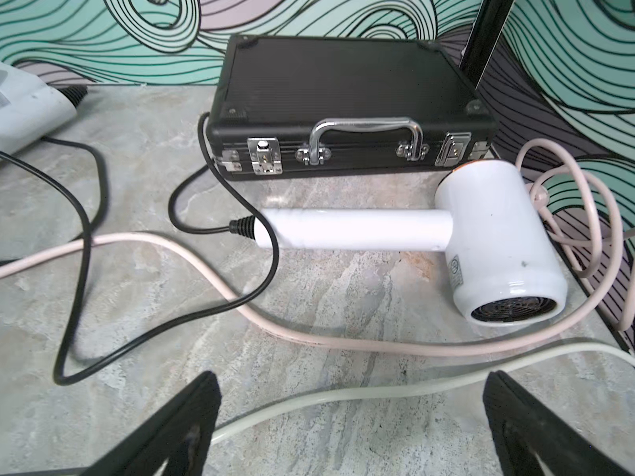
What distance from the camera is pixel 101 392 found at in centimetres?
19.6

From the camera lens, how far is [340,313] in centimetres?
22.5

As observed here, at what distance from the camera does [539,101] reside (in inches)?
12.88

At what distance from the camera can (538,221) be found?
7.60 inches

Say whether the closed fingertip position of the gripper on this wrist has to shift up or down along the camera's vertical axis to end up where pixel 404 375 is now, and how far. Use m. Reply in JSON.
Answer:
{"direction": "down", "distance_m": 0.048}

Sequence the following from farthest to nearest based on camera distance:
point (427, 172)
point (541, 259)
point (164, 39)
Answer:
point (164, 39), point (427, 172), point (541, 259)

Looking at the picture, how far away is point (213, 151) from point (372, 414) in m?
0.252

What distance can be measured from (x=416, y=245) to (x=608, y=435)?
18.8 cm

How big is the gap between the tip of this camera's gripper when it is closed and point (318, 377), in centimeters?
11.3

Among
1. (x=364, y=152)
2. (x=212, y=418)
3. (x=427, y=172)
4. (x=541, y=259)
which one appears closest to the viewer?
(x=212, y=418)

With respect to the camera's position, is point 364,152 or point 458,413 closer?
point 458,413

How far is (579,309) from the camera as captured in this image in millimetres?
191

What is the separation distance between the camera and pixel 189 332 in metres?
0.217

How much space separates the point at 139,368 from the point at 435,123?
1.065ft

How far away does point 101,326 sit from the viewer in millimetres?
221

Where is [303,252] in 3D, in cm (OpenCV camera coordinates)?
(-1.1, 1.3, 25.6)

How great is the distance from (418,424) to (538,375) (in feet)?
0.354

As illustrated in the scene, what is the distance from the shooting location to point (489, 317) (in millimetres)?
202

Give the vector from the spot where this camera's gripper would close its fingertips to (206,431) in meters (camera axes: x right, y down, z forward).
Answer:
(-0.048, 0.012, 0.001)

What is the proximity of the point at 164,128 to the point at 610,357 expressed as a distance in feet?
1.693

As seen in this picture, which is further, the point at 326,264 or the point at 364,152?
the point at 364,152

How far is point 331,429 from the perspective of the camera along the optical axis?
0.182 metres

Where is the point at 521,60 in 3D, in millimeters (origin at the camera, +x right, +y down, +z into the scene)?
(291, -236, 348)

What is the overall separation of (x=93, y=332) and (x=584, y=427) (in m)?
0.368

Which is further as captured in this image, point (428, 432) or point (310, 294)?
point (310, 294)

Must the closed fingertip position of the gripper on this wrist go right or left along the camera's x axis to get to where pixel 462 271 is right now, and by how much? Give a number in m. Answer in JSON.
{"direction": "right", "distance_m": 0.102}

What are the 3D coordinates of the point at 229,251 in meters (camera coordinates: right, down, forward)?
(-0.079, 0.012, 0.256)
